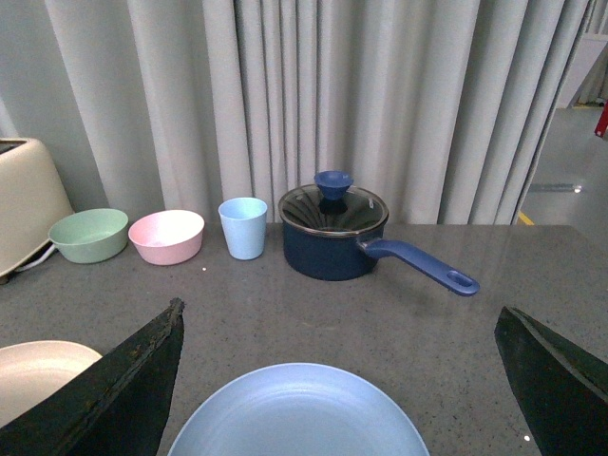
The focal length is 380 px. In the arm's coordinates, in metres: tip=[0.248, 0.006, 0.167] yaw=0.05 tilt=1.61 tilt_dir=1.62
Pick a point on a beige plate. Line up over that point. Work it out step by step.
Beige plate: at (36, 368)
Going straight down, the gripper lands: below the image
Gap right in the image ≈ -0.304 m
Gap up in the image ≈ 0.209 m
Image right, in the arm's axes = (cos(yaw), sin(yaw)) = (cos(0.05), sin(0.05)) = (0.999, 0.050)
Image up, in the arm's axes = (-sin(yaw), cos(yaw)) = (-0.050, 0.999)
Move = gap right × image right + gap up × image up = -0.304 × (0.999, 0.050) + 0.209 × (-0.050, 0.999) = (-0.314, 0.194) m
New position = tip + move = (0.248, 0.006) + (-0.314, 0.194) = (-0.066, 0.200) m
Distance to move = √((-0.314)² + 0.194²) = 0.369 m
Lined up before moving (within 0.02 m)? 0.369 ≥ 0.02, so no
